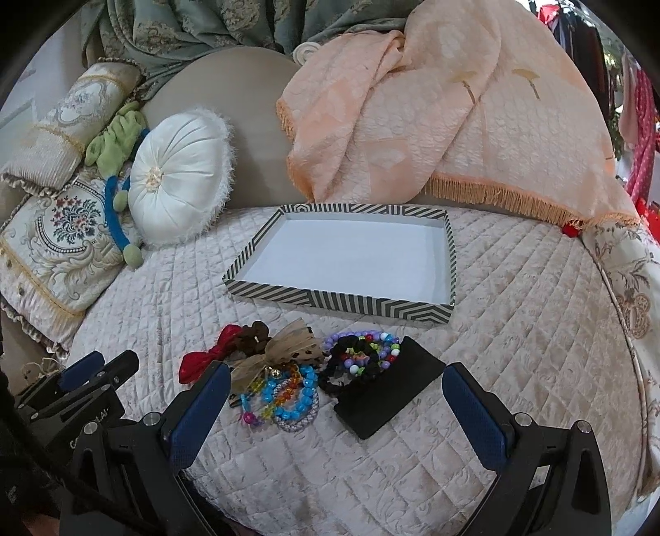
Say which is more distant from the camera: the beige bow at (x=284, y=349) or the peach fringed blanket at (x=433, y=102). the peach fringed blanket
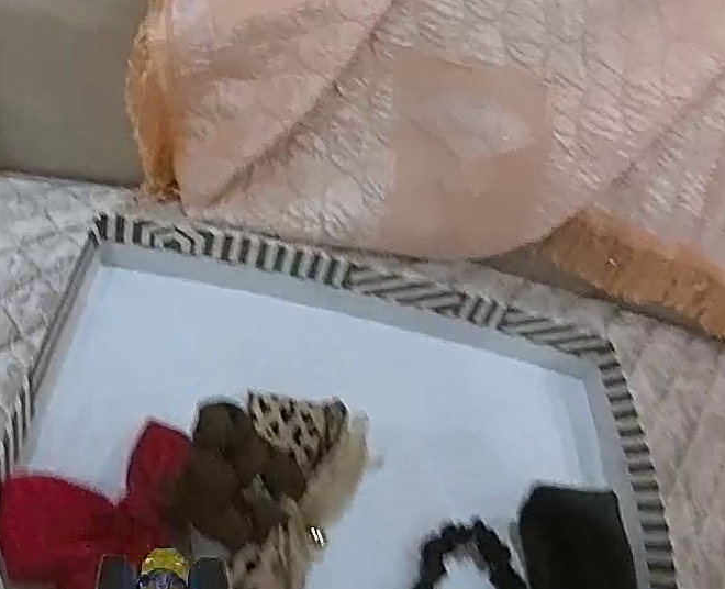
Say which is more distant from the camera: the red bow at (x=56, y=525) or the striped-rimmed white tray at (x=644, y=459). the striped-rimmed white tray
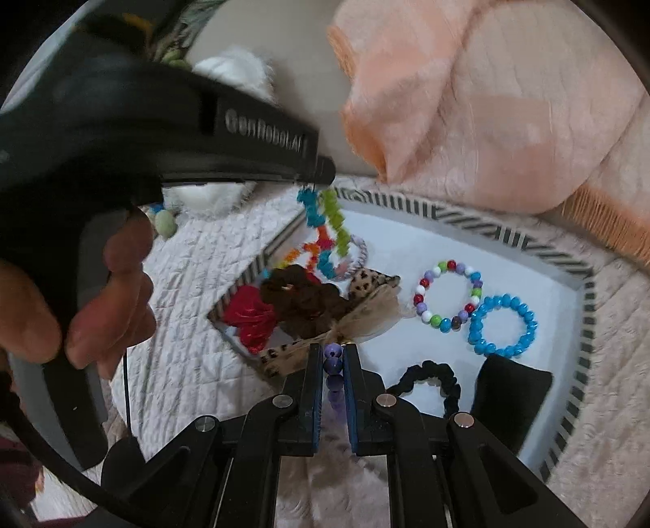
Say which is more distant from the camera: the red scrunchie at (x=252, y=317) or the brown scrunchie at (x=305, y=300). the red scrunchie
